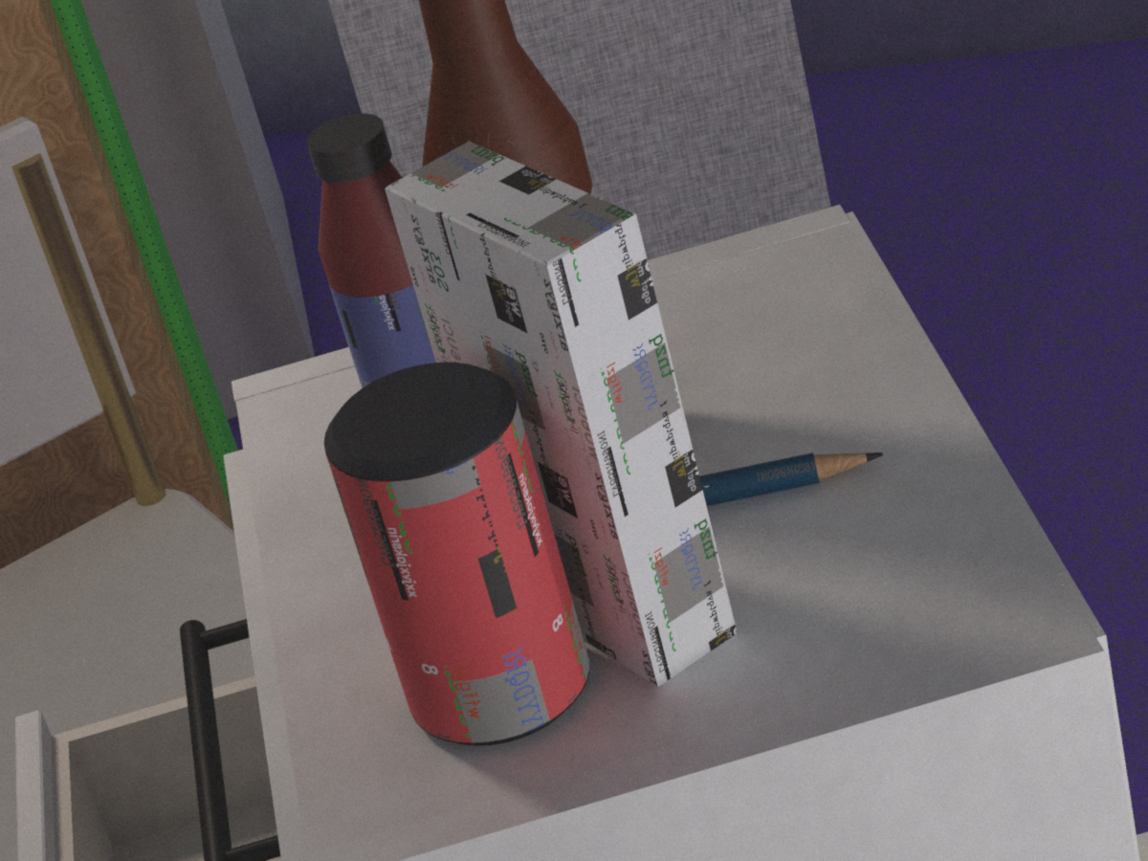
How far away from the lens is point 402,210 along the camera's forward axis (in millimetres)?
950

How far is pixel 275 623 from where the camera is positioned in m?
1.061

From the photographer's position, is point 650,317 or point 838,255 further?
point 838,255

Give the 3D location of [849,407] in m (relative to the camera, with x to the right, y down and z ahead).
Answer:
(0.108, -0.009, 1.097)

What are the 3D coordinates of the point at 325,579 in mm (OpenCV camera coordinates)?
(-96, 57, 1078)

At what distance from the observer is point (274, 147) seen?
4211 millimetres

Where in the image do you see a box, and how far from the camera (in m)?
(578, 388), 0.910 m

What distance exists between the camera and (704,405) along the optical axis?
1.121 metres

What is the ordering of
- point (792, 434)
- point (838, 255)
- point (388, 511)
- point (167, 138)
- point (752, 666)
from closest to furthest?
point (388, 511) → point (752, 666) → point (792, 434) → point (838, 255) → point (167, 138)

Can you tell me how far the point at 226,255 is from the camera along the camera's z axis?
3.457m

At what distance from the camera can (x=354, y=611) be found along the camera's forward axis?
3.465 feet

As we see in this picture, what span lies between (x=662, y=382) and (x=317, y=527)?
22.9 cm

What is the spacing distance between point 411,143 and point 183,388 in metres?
0.365

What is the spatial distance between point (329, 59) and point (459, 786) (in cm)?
328.2

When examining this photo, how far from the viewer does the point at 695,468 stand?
95.2 centimetres

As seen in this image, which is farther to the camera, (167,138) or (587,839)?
(167,138)

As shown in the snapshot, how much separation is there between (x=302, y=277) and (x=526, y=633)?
2.939m

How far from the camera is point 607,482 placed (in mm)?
930
